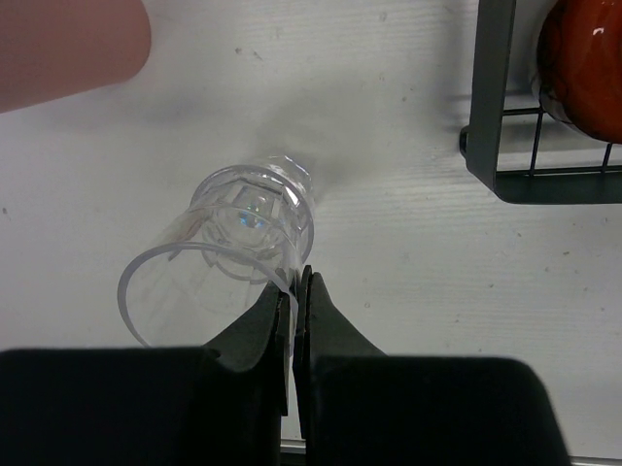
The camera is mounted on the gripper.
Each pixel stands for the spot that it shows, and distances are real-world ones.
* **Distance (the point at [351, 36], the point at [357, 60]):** 0.5 inches
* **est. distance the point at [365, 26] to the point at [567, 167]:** 5.6 inches
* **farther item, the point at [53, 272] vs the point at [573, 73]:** the point at [53, 272]
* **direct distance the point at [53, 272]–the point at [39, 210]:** 2.1 inches
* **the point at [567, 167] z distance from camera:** 8.7 inches
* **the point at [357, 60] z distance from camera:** 8.5 inches
